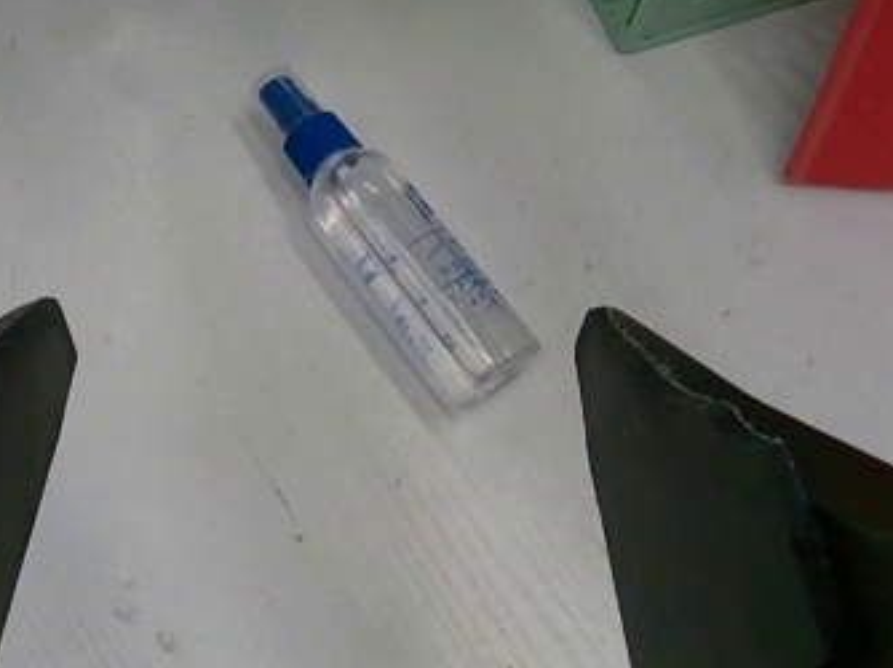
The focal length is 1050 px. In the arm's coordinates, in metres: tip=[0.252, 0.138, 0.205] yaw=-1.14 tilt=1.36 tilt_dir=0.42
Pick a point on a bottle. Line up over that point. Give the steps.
Bottle: pixel (429, 295)
Spot straight below the gripper: (326, 550)
Error right in the picture ≈ 0.031 m
Error up in the picture ≈ 0.077 m
Picture right, in the arm's axes = (cos(yaw), sin(yaw)) = (cos(-1.14), sin(-1.14)) = (0.418, -0.909)
Picture up, in the arm's axes = (-sin(yaw), cos(yaw)) = (0.909, 0.418)
Move = error right × picture right + error up × picture up = 0.031 × (0.418, -0.909) + 0.077 × (0.909, 0.418) = (0.083, 0.004) m
Goal = tip + move = (0.252, 0.138) + (0.083, 0.004) = (0.335, 0.142) m
Distance to move = √(0.083² + 0.004²) = 0.083 m
Lined up already (within 0.02 m)? 0.083 ≥ 0.02, so no
